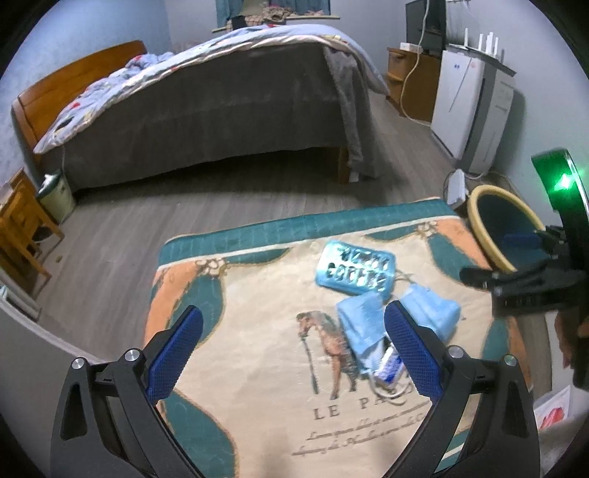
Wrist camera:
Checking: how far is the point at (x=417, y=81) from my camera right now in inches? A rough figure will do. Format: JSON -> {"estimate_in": 40}
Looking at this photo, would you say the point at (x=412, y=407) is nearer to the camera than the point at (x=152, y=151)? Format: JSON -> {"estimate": true}
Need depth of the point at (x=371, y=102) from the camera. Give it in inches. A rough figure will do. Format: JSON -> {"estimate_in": 57}
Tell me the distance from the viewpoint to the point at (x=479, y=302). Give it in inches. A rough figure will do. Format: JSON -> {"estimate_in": 9}
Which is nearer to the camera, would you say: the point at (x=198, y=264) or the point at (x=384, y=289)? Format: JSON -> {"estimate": "point at (x=384, y=289)"}
